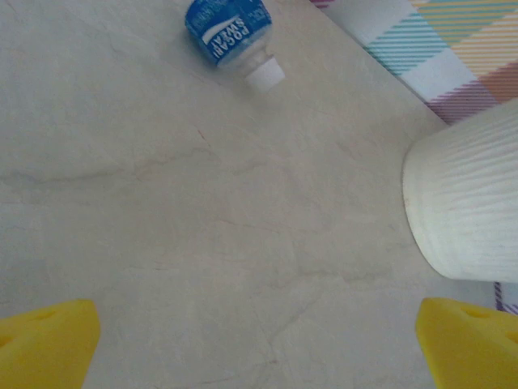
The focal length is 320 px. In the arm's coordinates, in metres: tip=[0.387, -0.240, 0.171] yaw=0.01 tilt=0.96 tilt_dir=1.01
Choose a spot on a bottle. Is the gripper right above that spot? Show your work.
Bottle: at (231, 29)
Going straight down, the gripper lands at: (116, 306)
Error right in the picture ≈ 0.043 m
Error up in the picture ≈ 0.198 m
Picture right, in the arm's axes = (cos(yaw), sin(yaw)) = (cos(0.01), sin(0.01)) = (1.000, 0.010)
Picture up, in the arm's axes = (-sin(yaw), cos(yaw)) = (-0.010, 1.000)
Move = error right × picture right + error up × picture up = 0.043 × (1.000, 0.010) + 0.198 × (-0.010, 1.000) = (0.041, 0.198) m
Goal = tip + move = (0.387, -0.240) + (0.041, 0.198) = (0.428, -0.042) m
Length of the move = √(0.041² + 0.198²) = 0.202 m
Lined up (within 0.02 m)? 0.202 ≥ 0.02, so no
